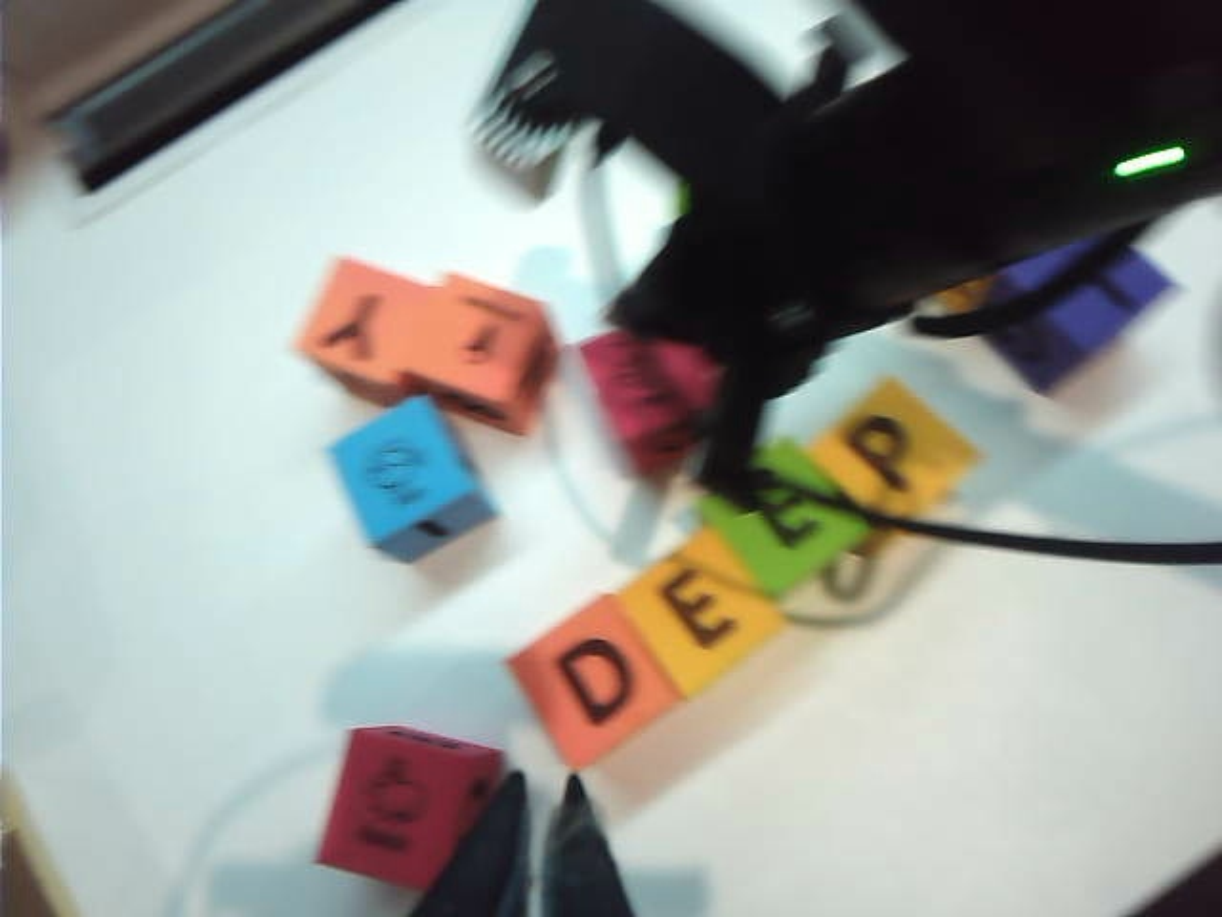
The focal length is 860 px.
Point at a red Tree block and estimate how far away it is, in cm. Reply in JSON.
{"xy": [413, 788], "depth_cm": 33.4}
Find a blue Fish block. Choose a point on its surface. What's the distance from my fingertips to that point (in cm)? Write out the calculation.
Where the fingertips would meet: at (542, 808), depth ~ 9.5 cm
Blue Fish block: at (413, 486), depth ~ 36.7 cm
Ahead = object depth - fingertip depth = 36.7 - 9.5 = 27.2 cm
Right of the fingertips ~ -8.1 cm
Down from the fingertips ~ -2.7 cm
Distance = sqrt(ahead**2 + right**2 + down**2) = sqrt(27.2**2 + (-8.1)**2 + (-2.7)**2) = 28.5 cm
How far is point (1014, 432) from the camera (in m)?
0.398
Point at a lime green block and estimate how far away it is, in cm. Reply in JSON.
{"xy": [787, 549], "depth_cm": 34.3}
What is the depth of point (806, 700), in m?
0.376
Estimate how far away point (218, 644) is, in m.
0.410
